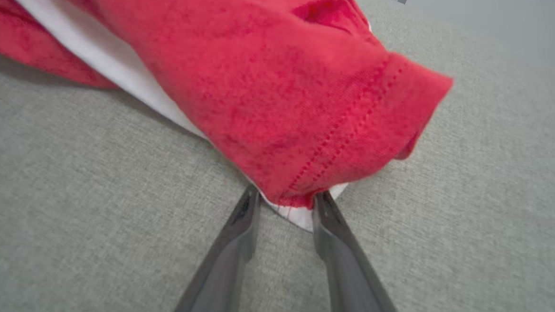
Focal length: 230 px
Measured from the camera, the spot at (41, 190) is 9.6 cm away.
Measured from the camera, the spot at (170, 271) is 8.2 cm away.
Measured from the camera, the spot at (447, 210) is 10.2 cm away.
Measured from the camera, the spot at (61, 109) is 11.7 cm away.
Measured from the camera, the spot at (543, 253) is 9.5 cm away.
Measured from the camera, the spot at (222, 29) is 9.2 cm away.
Seen from the camera, the spot at (130, 155) lies at a depth of 10.4 cm.
